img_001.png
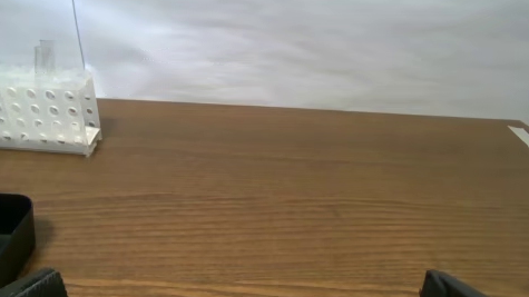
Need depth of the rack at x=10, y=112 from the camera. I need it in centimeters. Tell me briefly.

Somewhere near 42.6 centimetres.

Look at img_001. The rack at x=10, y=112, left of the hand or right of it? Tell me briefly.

Should be left.

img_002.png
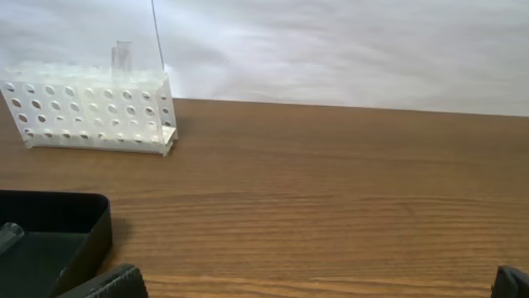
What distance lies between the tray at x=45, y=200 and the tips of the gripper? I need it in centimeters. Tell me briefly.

Around 32.8 centimetres to the tray at x=45, y=200.

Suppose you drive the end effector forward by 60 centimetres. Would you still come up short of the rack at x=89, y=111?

no

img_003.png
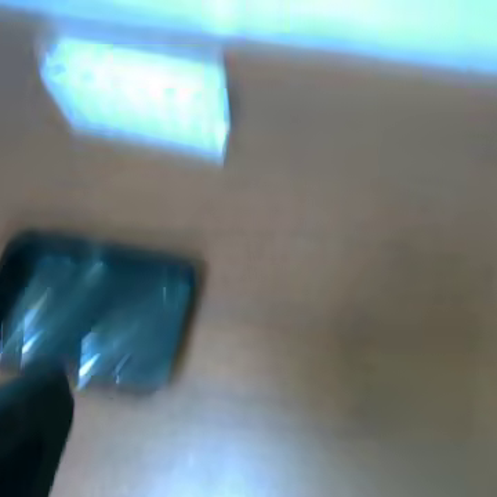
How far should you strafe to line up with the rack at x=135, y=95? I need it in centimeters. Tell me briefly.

15.8 centimetres left or so.

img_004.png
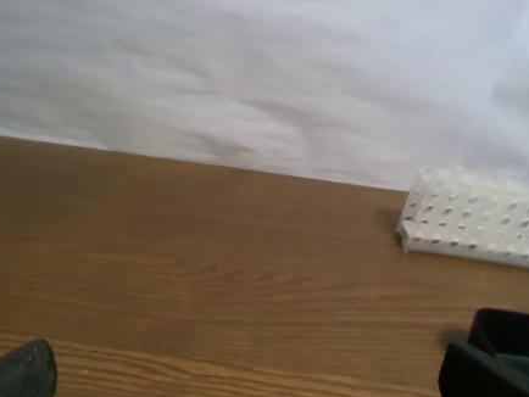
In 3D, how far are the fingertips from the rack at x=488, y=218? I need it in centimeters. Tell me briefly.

Roughly 44.9 centimetres.

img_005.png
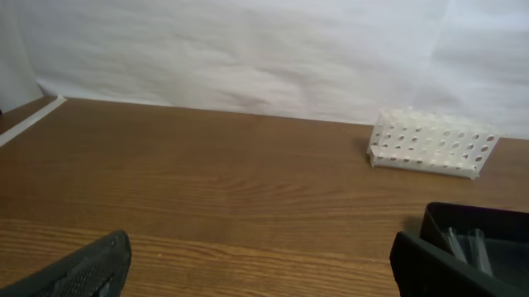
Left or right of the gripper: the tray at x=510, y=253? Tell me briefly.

Right, judging by the image.

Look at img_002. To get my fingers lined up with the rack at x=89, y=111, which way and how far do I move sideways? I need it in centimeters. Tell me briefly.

Approximately 27.8 centimetres left.

